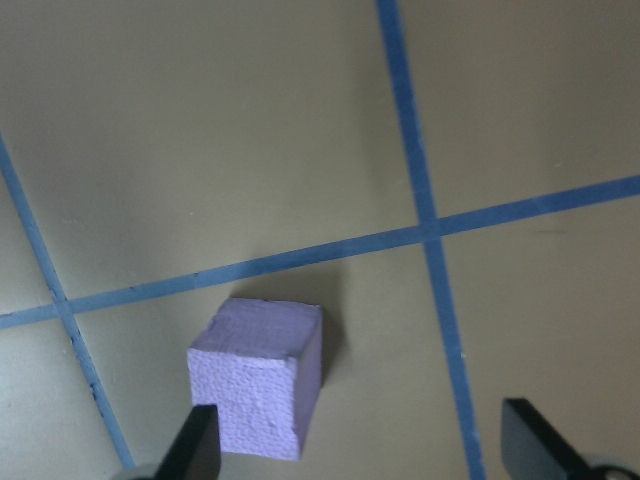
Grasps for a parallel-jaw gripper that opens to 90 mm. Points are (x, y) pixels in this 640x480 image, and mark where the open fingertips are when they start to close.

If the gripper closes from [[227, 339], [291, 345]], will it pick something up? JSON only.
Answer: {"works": false, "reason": "too_narrow"}

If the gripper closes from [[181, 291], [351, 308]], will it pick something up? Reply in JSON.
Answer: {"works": false, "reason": "slips"}

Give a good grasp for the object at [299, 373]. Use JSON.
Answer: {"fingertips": [[189, 328], [335, 406]]}

